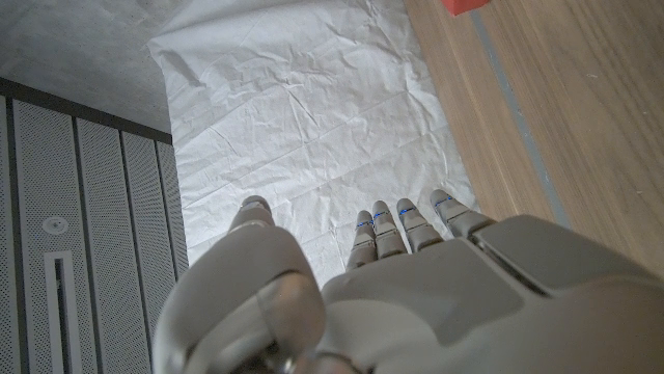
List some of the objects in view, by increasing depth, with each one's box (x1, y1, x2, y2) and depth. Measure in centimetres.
white crumpled sheet: [148, 0, 476, 286], 63.7 cm
gray perforated metal panel: [77, 119, 150, 374], 113.1 cm
gray perforated metal panel: [122, 133, 175, 339], 135.1 cm
gray perforated metal panel: [157, 142, 189, 276], 160.4 cm

